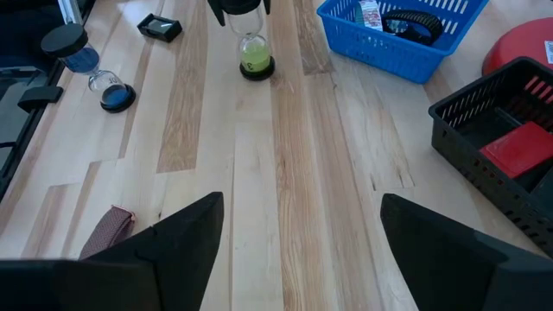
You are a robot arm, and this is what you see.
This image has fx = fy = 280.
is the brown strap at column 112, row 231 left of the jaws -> yes
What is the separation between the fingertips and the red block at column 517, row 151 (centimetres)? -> approx. 24.5 cm
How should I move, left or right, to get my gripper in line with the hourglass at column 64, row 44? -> left
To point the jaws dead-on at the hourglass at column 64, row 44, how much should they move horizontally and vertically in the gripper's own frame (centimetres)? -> left by 23.0 cm, up by 6.3 cm
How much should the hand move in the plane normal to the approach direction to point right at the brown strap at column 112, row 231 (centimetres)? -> left by 16.2 cm, down by 9.9 cm
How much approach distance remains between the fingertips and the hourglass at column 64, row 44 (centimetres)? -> approx. 21.2 cm
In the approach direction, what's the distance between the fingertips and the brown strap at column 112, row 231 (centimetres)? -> approx. 12.0 cm
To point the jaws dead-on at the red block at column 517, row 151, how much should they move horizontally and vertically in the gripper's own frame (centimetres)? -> right by 20.1 cm, down by 2.6 cm
